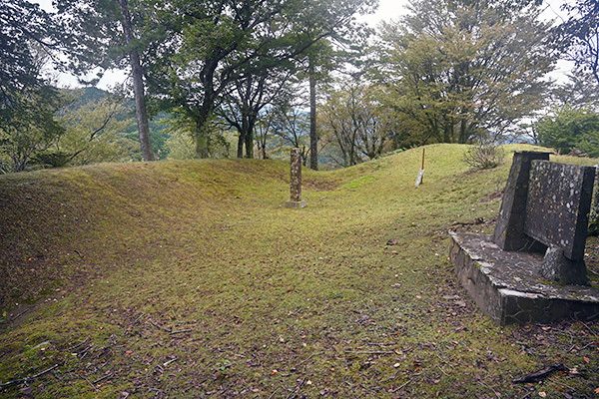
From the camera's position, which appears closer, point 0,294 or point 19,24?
point 0,294

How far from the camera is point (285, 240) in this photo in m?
6.36

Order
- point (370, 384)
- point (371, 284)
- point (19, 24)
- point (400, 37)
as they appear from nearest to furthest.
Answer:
point (370, 384) → point (371, 284) → point (19, 24) → point (400, 37)

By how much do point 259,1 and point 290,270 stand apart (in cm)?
1241

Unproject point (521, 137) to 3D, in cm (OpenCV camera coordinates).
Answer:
(1481, -416, 1945)

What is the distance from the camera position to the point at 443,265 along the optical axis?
13.0 ft

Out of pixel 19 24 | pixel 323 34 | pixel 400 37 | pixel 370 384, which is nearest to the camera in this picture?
pixel 370 384

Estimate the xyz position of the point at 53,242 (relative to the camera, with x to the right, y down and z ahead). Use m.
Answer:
(-4.46, 0.79, 5.29)

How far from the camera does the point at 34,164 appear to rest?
40.5 feet

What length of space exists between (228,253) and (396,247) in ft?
10.4

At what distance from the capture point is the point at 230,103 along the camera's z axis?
16.4 metres

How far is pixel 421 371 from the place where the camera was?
2.18m

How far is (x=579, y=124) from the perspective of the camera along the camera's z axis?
12164 millimetres

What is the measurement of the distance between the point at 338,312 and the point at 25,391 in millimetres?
2785

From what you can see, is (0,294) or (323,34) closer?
(0,294)

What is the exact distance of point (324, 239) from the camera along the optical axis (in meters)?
6.22

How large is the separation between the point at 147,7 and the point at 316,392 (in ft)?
44.8

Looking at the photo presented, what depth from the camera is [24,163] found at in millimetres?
11867

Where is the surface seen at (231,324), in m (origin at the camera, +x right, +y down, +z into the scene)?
(-0.77, 1.40, 3.27)

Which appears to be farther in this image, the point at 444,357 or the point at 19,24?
the point at 19,24

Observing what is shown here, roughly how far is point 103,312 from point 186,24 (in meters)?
11.2

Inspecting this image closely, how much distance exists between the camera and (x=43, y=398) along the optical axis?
7.52 ft

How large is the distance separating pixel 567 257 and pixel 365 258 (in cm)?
248
